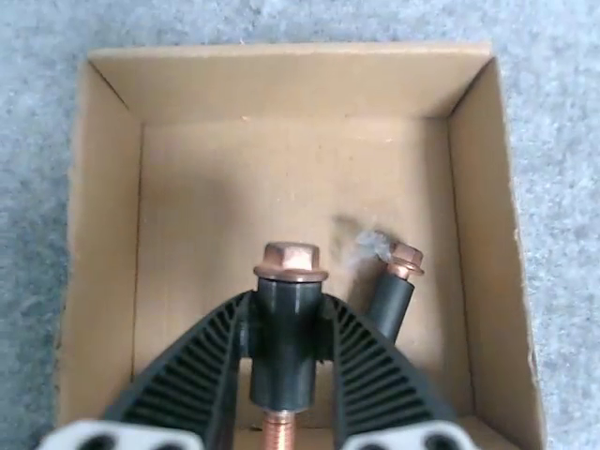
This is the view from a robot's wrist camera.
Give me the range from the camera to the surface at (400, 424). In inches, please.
3 in.
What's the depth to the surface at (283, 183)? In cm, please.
21 cm.
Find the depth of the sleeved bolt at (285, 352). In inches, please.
5 in.
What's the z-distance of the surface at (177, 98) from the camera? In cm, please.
20 cm.
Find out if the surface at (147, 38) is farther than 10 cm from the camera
Yes.
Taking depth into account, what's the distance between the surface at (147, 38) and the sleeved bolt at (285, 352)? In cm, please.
19 cm.
